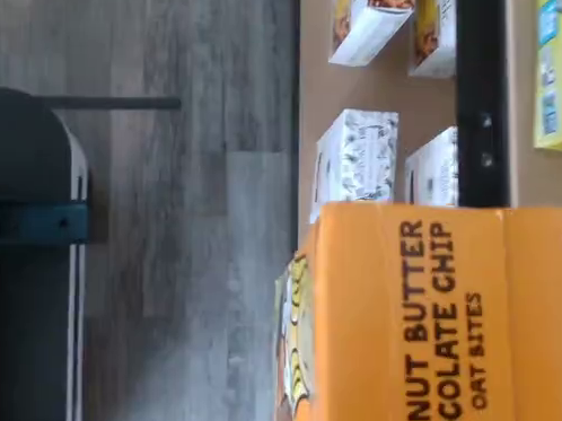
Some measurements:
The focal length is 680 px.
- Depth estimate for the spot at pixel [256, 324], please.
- 100.3 cm
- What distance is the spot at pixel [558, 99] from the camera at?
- 29.9 cm
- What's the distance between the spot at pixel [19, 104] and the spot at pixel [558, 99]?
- 53.7 cm
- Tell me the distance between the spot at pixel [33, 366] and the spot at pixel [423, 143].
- 60.7 cm
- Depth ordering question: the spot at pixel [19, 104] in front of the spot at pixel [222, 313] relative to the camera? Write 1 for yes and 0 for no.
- 1
